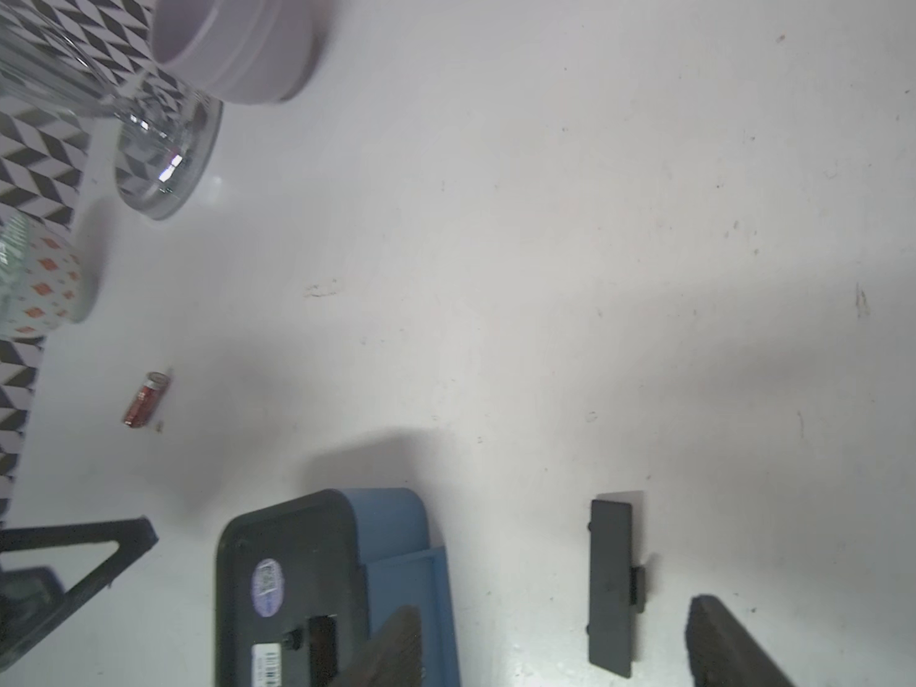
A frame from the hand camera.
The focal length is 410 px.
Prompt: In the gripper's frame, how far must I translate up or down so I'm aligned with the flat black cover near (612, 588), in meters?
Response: Go 0.040 m down.

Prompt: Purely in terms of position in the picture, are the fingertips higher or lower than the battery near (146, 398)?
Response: The fingertips are lower in the picture.

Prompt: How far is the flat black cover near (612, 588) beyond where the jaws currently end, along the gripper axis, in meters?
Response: 0.039 m along the approach axis.

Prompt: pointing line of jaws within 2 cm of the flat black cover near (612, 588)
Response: no

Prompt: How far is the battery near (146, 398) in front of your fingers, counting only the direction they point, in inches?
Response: The battery near (146, 398): 8.3 in.

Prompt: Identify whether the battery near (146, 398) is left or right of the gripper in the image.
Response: Left, judging by the image.

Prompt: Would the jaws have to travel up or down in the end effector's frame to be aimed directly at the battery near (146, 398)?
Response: Shift down.

